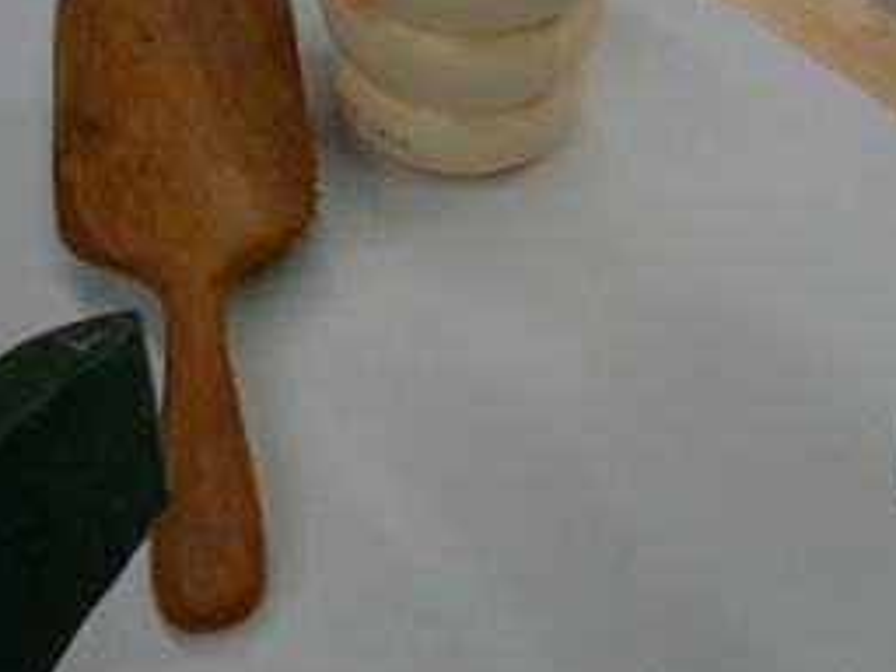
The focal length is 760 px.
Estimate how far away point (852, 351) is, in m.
0.276
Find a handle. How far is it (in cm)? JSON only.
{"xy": [208, 533], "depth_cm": 20.4}
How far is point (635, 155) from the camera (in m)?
0.318
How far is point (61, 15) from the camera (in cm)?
26.6
